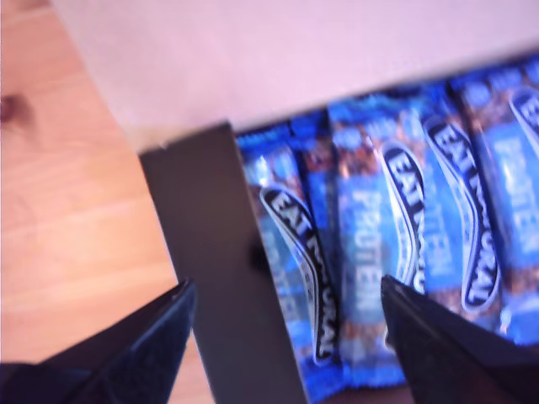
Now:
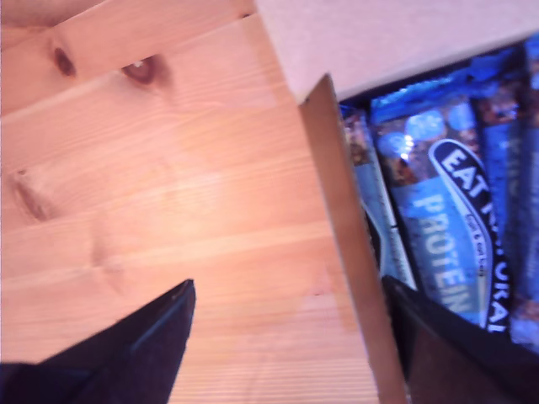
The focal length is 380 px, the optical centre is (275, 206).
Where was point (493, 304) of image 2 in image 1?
[322, 326]
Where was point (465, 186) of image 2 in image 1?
[291, 224]
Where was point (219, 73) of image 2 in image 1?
[83, 114]
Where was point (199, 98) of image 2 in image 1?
[62, 138]
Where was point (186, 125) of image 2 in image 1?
[48, 165]
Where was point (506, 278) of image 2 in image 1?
[331, 302]
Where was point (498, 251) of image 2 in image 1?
[323, 279]
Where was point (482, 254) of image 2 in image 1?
[310, 282]
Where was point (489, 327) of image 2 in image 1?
[320, 348]
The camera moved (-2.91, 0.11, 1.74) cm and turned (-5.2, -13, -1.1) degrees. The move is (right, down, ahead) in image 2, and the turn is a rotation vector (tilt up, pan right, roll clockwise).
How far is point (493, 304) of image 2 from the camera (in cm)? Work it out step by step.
Match in image 1: (322, 326)
Lens distortion: small
Without the rotation = (322, 326) rotated by (5.2, 13, 1.1) degrees = (409, 296)
Parallax in x = 409 − 493 = -84 px
Pixels from centre = 409 − 275 = 134 px
Depth = (focal length × move right − pixels from centre × move ahead) / parallax = (380 × (-2.91) − 134 × 1.74) / (-84) = (-1105.8 − 233.16) / (-84) = -1338.96 / (-84) = 15.9 cm
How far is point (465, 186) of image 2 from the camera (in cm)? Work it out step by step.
Match in image 1: (291, 224)
Lens distortion: small
Without the rotation = (291, 224) rotated by (5.2, 13, 1.1) degrees = (380, 191)
Parallax in x = 380 − 465 = -85 px
Pixels from centre = 380 − 275 = 105 px
Depth = (focal length × move right − pixels from centre × move ahead) / parallax = (380 × (-2.91) − 105 × 1.74) / (-85) = (-1105.8 − 182.7) / (-85) = -1288.5 / (-85) = 15.2 cm
